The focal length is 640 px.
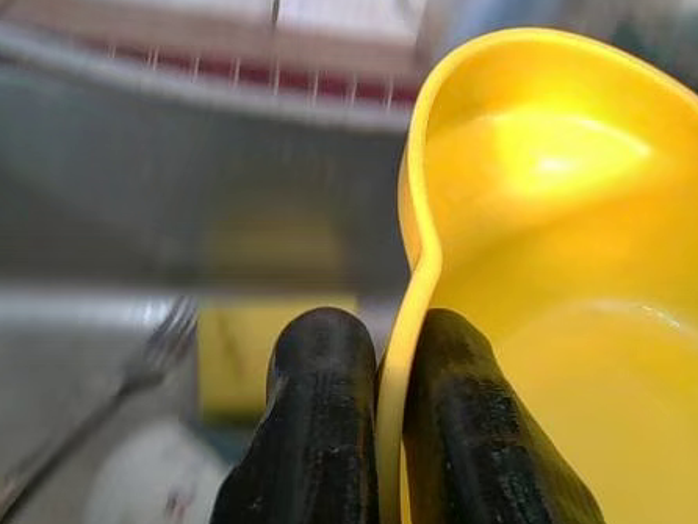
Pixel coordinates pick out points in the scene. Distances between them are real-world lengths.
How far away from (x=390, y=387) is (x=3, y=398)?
308 millimetres

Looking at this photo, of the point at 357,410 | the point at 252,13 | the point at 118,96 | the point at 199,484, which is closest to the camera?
the point at 357,410

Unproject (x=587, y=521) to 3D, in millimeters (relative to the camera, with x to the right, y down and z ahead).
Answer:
(23, 25, 60)

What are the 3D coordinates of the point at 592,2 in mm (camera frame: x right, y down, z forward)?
(116, -124, 310)

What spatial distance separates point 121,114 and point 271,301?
0.135 meters

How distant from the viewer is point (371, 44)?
1.189 feet

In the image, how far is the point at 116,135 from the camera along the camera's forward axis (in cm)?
30.1

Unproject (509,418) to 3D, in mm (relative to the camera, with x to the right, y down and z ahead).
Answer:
(17, 17, 68)

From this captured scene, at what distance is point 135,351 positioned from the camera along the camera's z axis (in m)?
0.350

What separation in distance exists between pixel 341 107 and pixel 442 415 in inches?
10.03

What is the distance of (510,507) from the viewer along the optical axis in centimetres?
5.9

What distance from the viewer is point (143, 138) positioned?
305 millimetres

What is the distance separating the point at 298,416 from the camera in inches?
2.69

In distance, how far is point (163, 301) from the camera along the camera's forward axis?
14.29 inches

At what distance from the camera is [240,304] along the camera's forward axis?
36.8cm

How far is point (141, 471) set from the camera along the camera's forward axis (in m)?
0.237

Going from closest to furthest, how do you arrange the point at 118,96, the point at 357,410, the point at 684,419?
the point at 357,410 → the point at 684,419 → the point at 118,96

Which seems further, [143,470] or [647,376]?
[143,470]

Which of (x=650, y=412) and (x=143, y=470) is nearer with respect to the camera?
(x=650, y=412)

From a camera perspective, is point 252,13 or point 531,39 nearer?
point 531,39

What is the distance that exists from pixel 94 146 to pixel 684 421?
0.271 m

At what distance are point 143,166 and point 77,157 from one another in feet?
0.101
